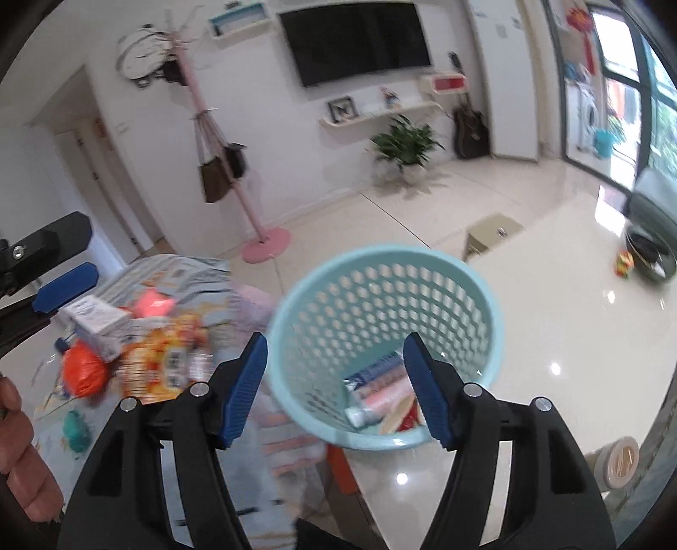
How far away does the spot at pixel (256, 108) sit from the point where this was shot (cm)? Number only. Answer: 137.6
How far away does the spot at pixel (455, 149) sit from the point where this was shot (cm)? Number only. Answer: 197.3
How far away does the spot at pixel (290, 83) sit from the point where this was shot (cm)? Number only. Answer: 134.4
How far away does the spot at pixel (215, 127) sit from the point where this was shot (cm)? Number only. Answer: 120.6
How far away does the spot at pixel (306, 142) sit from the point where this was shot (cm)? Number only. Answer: 162.8
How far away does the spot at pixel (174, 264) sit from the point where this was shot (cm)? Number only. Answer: 32.5
